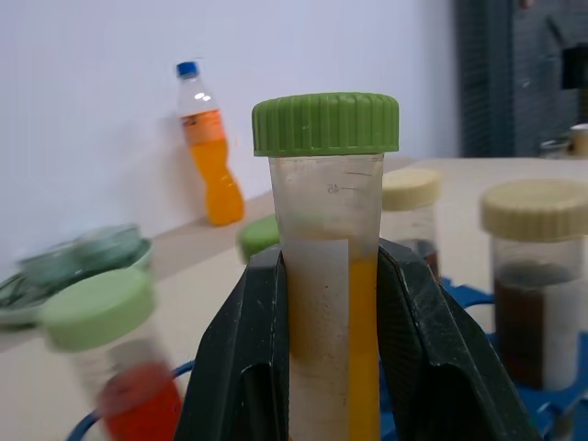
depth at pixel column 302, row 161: 7.6 cm
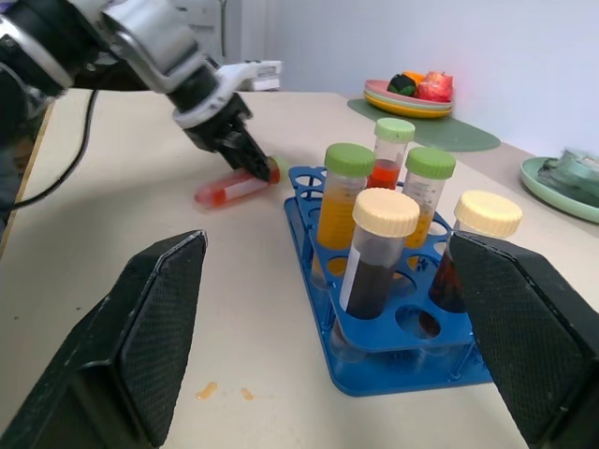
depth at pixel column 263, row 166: 39.2 cm
